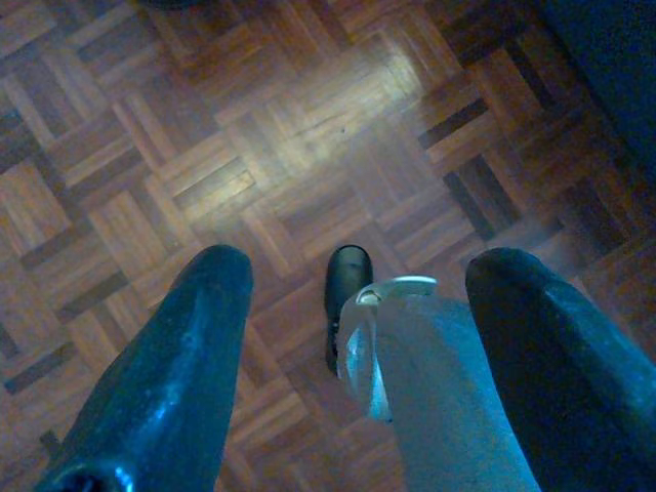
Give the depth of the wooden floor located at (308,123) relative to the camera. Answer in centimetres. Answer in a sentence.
The camera sees the wooden floor located at (308,123) at a depth of 65 centimetres.
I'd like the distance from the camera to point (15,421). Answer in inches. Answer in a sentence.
From where the picture was taken, point (15,421) is about 25 inches away.
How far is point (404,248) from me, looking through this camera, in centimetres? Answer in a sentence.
In this image, the depth of point (404,248) is roughly 65 centimetres.
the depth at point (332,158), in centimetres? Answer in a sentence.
Measured from the camera, point (332,158) is 65 centimetres away.
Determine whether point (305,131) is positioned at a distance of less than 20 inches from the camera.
no
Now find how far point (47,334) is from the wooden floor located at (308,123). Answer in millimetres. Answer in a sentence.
A string stretched from the wooden floor located at (308,123) to point (47,334) would measure 528 millimetres.
